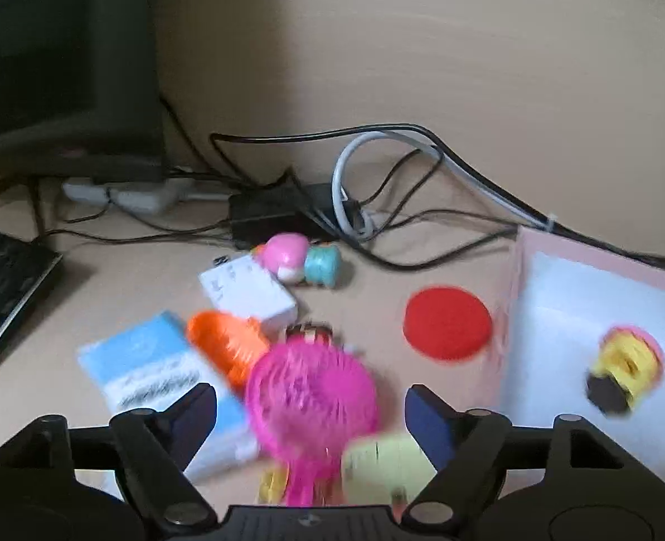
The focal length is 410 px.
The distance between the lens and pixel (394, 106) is 0.342 m.
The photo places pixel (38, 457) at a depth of 0.060 m.
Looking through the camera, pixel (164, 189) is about 0.415 m away.
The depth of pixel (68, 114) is 0.290 m.
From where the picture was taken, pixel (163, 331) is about 0.233 m away.
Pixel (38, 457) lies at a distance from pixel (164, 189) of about 0.395 m.
